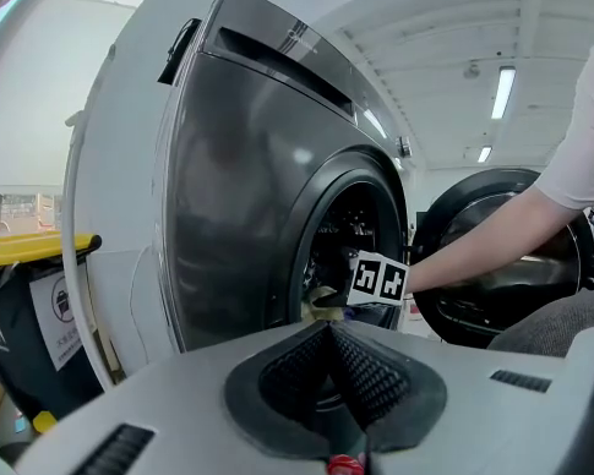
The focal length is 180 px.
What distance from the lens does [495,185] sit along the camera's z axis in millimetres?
251

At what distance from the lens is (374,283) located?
0.791 feet

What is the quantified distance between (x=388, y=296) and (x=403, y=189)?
26.6 centimetres

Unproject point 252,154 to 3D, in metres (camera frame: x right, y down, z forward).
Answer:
(-0.036, -0.065, 0.140)

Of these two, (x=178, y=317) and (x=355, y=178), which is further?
(x=355, y=178)

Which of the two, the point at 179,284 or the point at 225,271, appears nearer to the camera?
the point at 179,284

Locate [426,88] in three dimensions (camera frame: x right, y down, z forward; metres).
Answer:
(1.750, -2.157, 1.765)

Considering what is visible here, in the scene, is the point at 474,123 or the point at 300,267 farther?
the point at 474,123

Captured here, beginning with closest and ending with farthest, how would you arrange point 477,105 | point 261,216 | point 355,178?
point 261,216
point 355,178
point 477,105

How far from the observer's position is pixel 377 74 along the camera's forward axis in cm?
174.0

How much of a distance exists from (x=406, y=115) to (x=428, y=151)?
1957 millimetres

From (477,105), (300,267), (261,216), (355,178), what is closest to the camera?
(261,216)

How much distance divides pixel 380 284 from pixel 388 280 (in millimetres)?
18

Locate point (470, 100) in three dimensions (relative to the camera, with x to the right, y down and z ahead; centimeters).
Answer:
(255.2, -213.6, 163.3)

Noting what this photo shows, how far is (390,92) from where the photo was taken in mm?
2048

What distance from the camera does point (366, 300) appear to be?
24.5cm

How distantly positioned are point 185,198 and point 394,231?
1.419 feet

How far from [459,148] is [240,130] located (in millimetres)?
5404

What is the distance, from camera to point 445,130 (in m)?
2.644

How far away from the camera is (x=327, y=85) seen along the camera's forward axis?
0.594ft

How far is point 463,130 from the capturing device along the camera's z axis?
7.974 ft

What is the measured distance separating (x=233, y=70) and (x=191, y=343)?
0.209 meters

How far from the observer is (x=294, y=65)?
0.151m
